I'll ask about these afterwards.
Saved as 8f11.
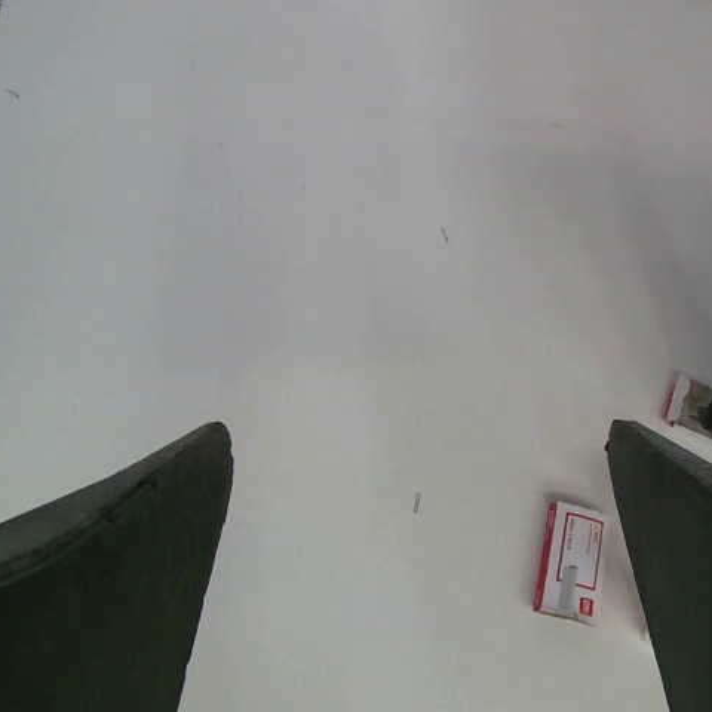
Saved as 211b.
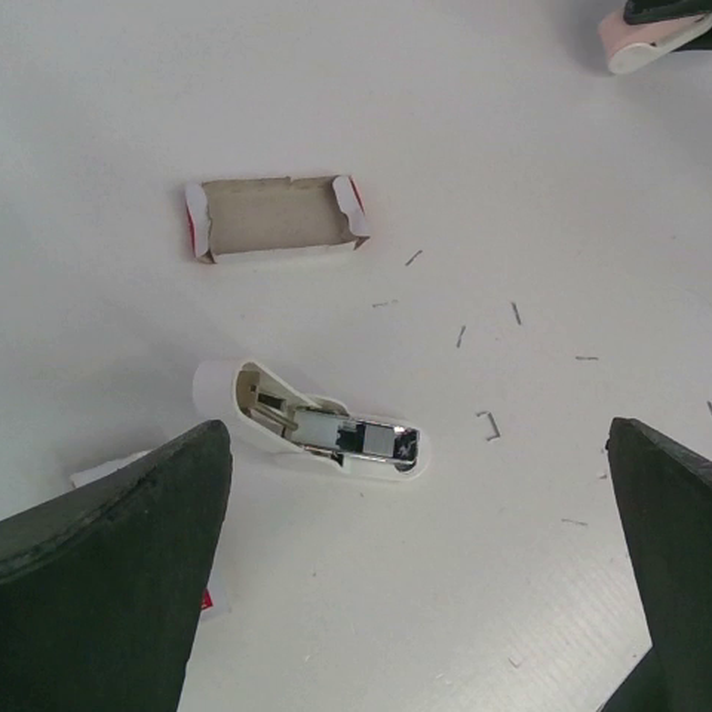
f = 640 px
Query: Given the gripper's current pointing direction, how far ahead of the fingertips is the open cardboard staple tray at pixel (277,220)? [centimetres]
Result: around 16.3 cm
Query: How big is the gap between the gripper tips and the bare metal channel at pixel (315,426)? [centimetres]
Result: around 11.7 cm
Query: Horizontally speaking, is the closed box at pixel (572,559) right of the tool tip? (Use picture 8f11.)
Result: yes
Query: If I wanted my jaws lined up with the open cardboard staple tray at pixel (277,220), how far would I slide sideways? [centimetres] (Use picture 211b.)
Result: left: 6.9 cm
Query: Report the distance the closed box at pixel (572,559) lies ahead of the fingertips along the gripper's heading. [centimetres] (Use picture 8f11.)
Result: around 7.2 cm
